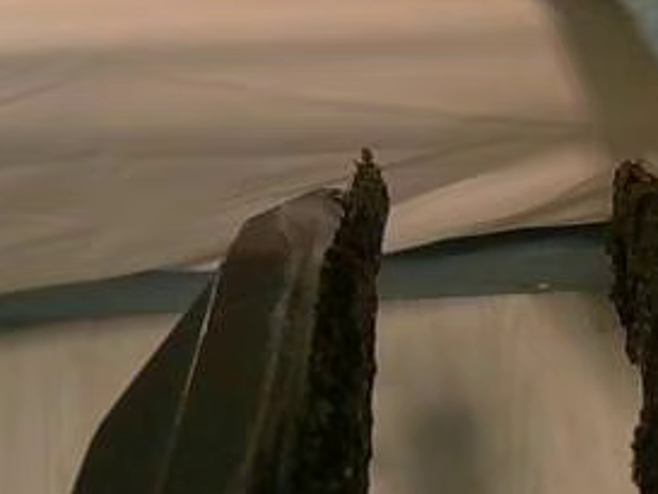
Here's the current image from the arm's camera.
Is it the surface at (495, 439) or the surface at (237, 355) that's closer to the camera?
The surface at (237, 355).
What is the depth separation between the surface at (239, 273) and the surface at (555, 46), the farther of the two, in inches?
10.3 in.
In this picture, how far from the camera is the surface at (536, 213), in inches?
18.1 in.
Report the point-to-point distance between the surface at (141, 410) and the surface at (536, 213). (in inches)
15.9 in.
Where along the depth axis is the surface at (141, 410), counting from the camera, in inches?
2.9 in.
